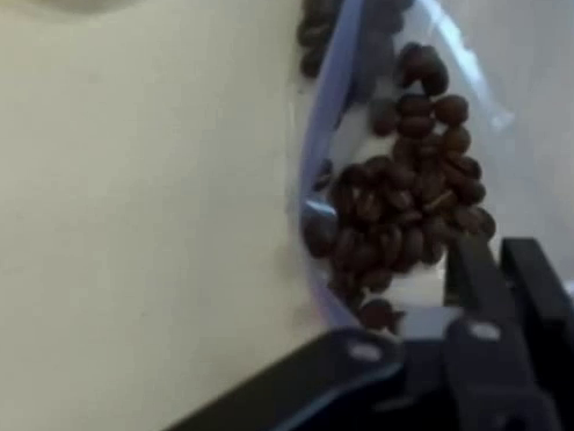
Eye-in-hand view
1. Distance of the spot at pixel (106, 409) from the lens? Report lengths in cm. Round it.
about 23 centimeters
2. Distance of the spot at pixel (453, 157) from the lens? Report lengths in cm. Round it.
about 24 centimeters
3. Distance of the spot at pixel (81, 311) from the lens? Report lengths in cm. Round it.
about 22 centimeters
